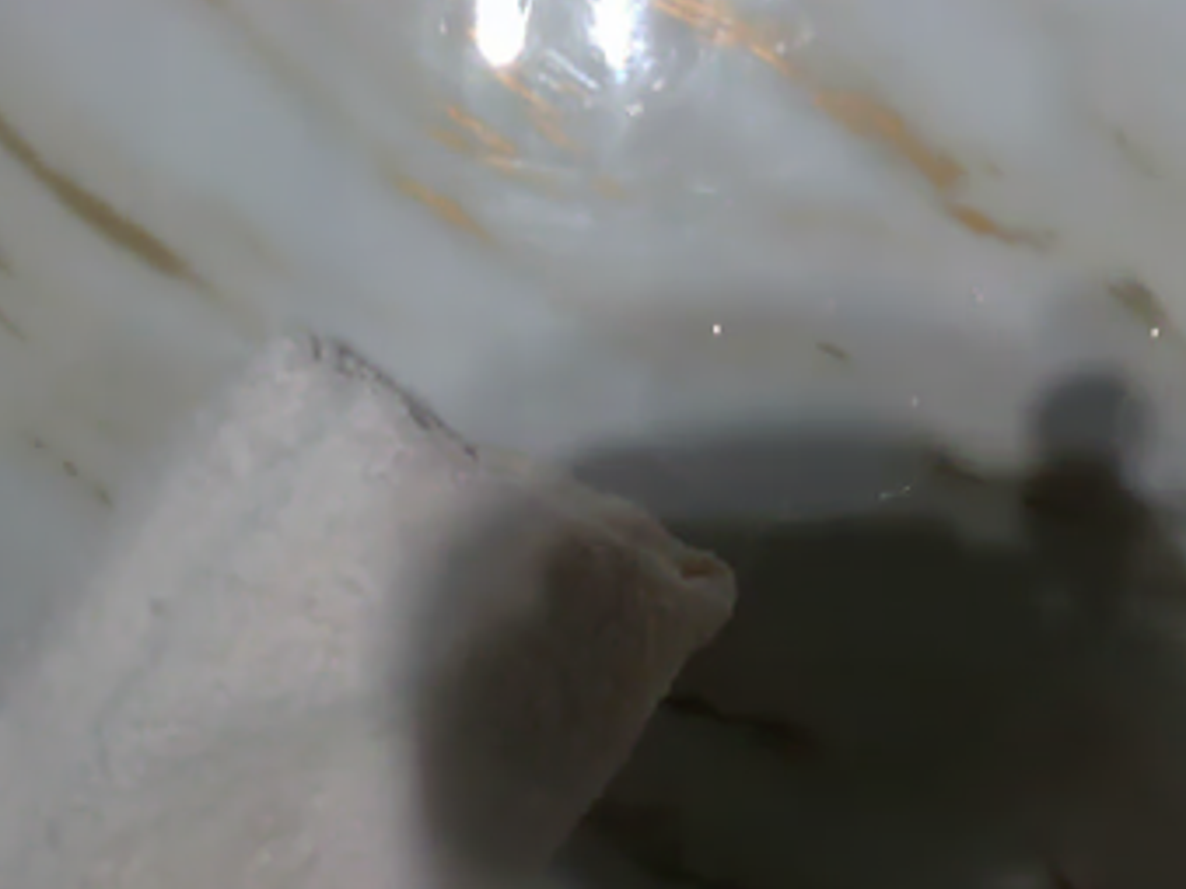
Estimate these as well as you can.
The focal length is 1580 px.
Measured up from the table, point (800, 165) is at 0.0 cm.
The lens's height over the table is 40.6 cm.
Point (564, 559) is 6.1 cm above the table.
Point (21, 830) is 7.7 cm above the table.
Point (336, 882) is 4.9 cm above the table.
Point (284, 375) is 7.6 cm above the table.
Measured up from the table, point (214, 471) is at 7.8 cm.
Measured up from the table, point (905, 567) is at 0.0 cm.
